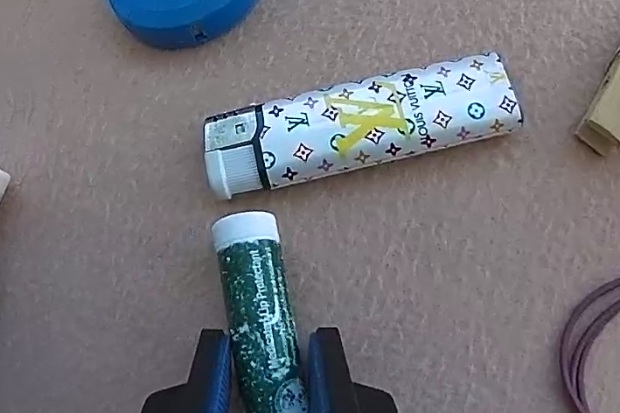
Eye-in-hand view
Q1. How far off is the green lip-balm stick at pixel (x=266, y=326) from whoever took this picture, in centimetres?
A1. The distance from the camera to the green lip-balm stick at pixel (x=266, y=326) is 11.4 centimetres.

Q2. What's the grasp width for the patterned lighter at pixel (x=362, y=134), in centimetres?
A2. The patterned lighter at pixel (x=362, y=134) measures 2.2 centimetres across.

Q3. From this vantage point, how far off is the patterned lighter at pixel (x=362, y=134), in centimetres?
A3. From where the picture was taken, the patterned lighter at pixel (x=362, y=134) is about 12.7 centimetres away.

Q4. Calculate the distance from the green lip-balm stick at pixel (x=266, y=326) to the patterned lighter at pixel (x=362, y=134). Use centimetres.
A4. The distance separating the green lip-balm stick at pixel (x=266, y=326) and the patterned lighter at pixel (x=362, y=134) is roughly 5.0 centimetres.

